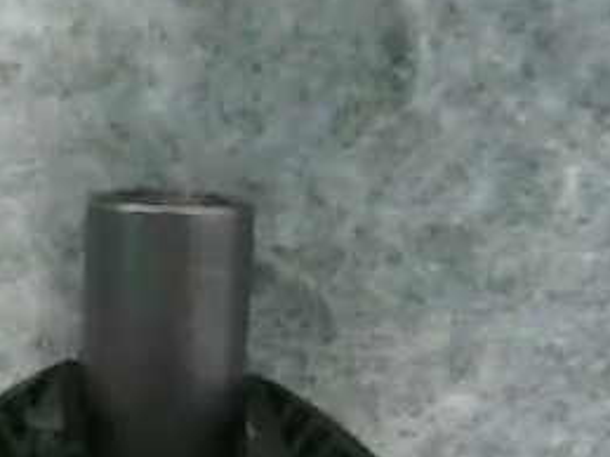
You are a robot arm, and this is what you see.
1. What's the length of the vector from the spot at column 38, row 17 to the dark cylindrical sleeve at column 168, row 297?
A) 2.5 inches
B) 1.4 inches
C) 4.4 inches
B
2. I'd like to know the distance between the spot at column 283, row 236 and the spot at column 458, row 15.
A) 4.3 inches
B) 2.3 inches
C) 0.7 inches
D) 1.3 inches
D
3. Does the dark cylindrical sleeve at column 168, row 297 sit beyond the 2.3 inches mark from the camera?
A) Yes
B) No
A
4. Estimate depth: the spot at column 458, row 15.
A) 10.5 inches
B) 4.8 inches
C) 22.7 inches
B
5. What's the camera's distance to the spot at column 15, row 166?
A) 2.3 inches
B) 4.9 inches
B
